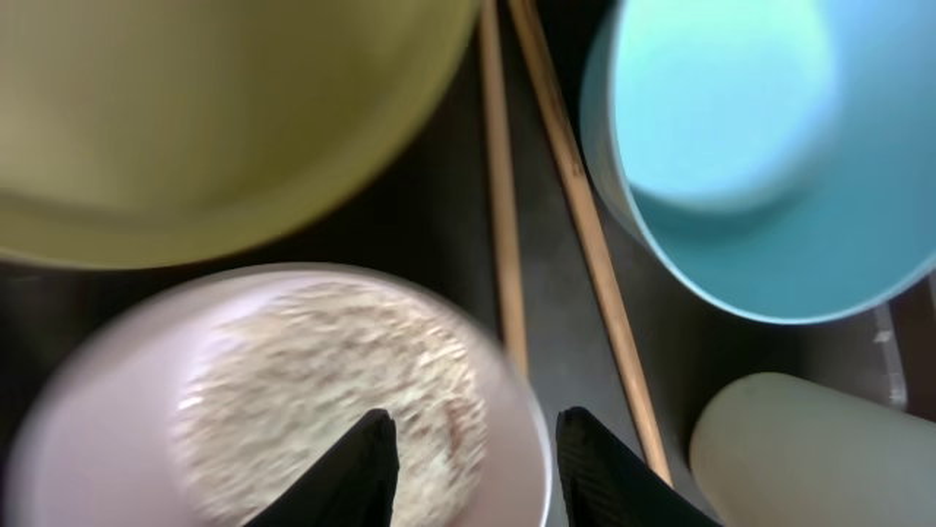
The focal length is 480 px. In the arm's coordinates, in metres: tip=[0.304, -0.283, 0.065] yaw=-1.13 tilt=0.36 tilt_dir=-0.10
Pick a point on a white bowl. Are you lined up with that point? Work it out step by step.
White bowl: at (88, 425)
Going straight down, the gripper lands at: (431, 340)
Gap right in the image ≈ -0.103 m
Gap up in the image ≈ -0.022 m
Image right, in the arm's axes = (cos(yaw), sin(yaw)) = (cos(-1.13), sin(-1.13)) = (0.427, -0.904)
Image up, in the arm's axes = (-sin(yaw), cos(yaw)) = (0.904, 0.427)
Move = gap right × image right + gap up × image up = -0.103 × (0.427, -0.904) + (-0.022) × (0.904, 0.427) = (-0.064, 0.084) m
New position = tip + move = (0.304, -0.283) + (-0.064, 0.084) = (0.240, -0.199) m
Length of the move = √((-0.064)² + 0.084²) = 0.106 m
Lined up (within 0.02 m)? 0.106 ≥ 0.02, so no
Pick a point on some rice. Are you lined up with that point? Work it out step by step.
Rice: at (323, 395)
Going straight down, the gripper lands at: (431, 340)
Gap right in the image ≈ -0.035 m
Gap up in the image ≈ -0.018 m
Image right, in the arm's axes = (cos(yaw), sin(yaw)) = (cos(-1.13), sin(-1.13)) = (0.427, -0.904)
Image up, in the arm's axes = (-sin(yaw), cos(yaw)) = (0.904, 0.427)
Move = gap right × image right + gap up × image up = -0.035 × (0.427, -0.904) + (-0.018) × (0.904, 0.427) = (-0.031, 0.024) m
New position = tip + move = (0.304, -0.283) + (-0.031, 0.024) = (0.273, -0.259) m
Length of the move = √((-0.031)² + 0.024²) = 0.039 m
Lined up (within 0.02 m)? 0.039 ≥ 0.02, so no
